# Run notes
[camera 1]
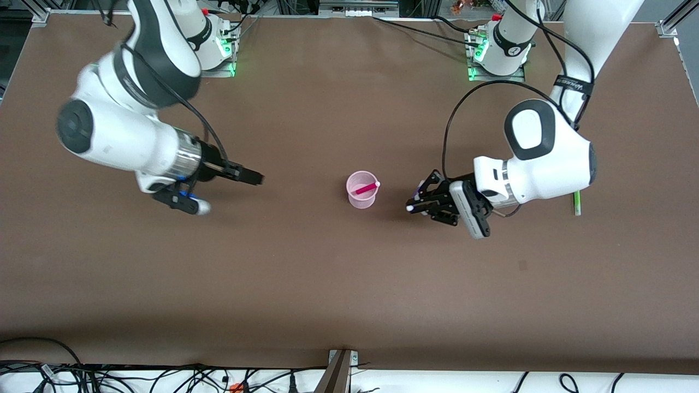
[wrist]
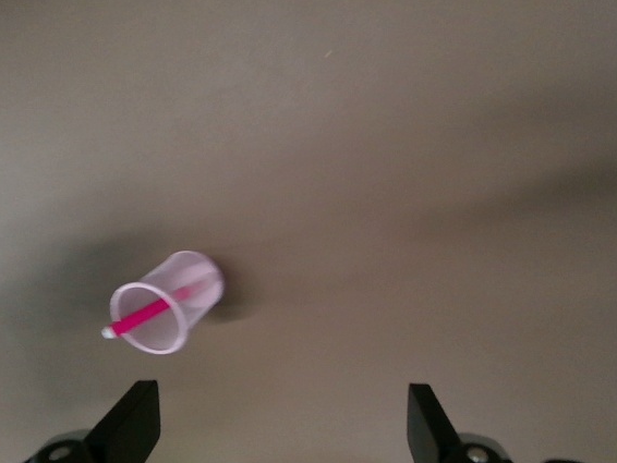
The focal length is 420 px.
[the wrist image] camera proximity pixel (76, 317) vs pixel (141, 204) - Pixel (141, 204)
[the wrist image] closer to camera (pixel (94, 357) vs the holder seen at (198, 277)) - The holder seen at (198, 277)
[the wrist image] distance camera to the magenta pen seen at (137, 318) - 47 centimeters
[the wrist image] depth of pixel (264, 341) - 55 centimeters
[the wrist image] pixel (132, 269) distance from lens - 57 centimeters
